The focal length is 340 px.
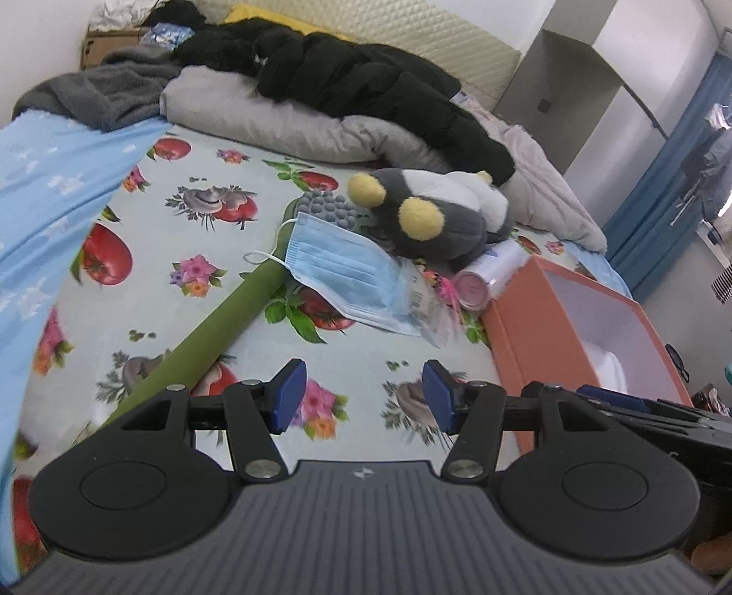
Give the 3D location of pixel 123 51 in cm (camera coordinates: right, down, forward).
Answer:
(-63.6, -62.0, 55.9)

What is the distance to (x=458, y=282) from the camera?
0.452m

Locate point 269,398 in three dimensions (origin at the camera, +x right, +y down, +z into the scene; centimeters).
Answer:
(-3.0, 3.5, 10.0)

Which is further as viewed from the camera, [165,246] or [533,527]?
[165,246]

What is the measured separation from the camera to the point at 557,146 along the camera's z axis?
1803mm

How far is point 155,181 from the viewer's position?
0.379 meters

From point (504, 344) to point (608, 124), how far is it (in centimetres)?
196.4

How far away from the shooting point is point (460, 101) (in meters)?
1.037

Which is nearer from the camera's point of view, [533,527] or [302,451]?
[533,527]

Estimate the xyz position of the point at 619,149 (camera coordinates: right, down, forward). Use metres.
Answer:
(1.626, -0.884, 1.608)

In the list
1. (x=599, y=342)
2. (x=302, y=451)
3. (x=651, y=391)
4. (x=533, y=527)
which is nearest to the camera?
(x=533, y=527)

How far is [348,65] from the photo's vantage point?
60.3cm

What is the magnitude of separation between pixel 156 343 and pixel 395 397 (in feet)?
0.744

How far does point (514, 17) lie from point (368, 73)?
168.2cm

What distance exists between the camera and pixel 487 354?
41.5 cm

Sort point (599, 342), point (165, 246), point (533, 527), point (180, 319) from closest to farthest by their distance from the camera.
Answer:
point (533, 527)
point (180, 319)
point (165, 246)
point (599, 342)

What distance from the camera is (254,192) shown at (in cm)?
45.0

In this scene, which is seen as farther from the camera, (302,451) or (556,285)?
(556,285)

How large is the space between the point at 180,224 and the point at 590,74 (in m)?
2.324

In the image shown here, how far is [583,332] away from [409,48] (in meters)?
1.701

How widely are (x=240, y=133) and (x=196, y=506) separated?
0.601m

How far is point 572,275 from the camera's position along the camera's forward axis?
1.367ft

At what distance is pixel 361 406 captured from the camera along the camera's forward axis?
0.977 feet
